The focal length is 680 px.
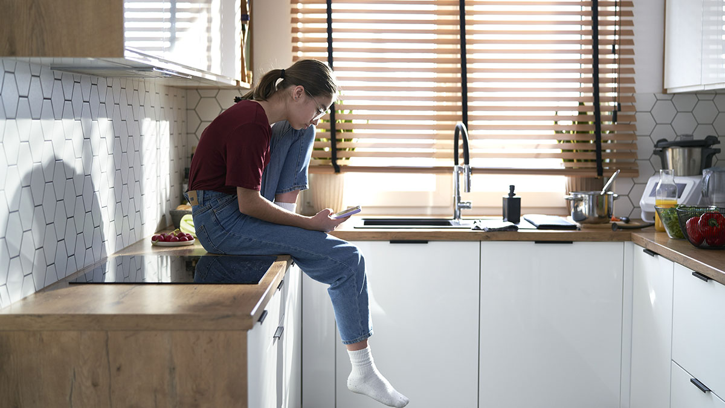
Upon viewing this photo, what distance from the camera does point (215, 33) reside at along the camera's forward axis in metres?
2.38

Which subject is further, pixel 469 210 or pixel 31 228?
pixel 469 210

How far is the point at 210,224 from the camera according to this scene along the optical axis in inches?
85.0

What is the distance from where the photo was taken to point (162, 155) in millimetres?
2838

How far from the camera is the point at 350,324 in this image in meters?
2.19

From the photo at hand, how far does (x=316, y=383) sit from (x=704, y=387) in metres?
1.47

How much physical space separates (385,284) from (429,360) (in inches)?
14.6

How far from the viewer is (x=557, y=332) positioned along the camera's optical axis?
2.78 m

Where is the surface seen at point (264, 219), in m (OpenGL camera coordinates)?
(-0.30, -0.05, -2.11)

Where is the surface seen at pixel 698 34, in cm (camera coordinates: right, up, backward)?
(140, 71, -283)

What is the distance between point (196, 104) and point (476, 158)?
4.51 ft

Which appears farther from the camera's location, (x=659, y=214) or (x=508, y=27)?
(x=508, y=27)

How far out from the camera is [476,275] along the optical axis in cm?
276

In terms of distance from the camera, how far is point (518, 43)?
3.23 metres

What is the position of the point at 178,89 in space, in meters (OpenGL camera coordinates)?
(-0.84, 0.52, -3.09)

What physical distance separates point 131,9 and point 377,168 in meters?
1.82

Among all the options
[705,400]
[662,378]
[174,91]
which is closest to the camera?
[705,400]

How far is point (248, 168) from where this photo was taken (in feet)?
6.53

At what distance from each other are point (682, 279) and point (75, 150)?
1948 mm

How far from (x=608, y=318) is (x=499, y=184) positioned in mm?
900

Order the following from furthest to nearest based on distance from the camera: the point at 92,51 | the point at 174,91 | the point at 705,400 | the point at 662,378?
the point at 174,91 → the point at 662,378 → the point at 705,400 → the point at 92,51

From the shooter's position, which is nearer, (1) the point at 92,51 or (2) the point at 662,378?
(1) the point at 92,51

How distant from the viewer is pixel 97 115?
2.11 m
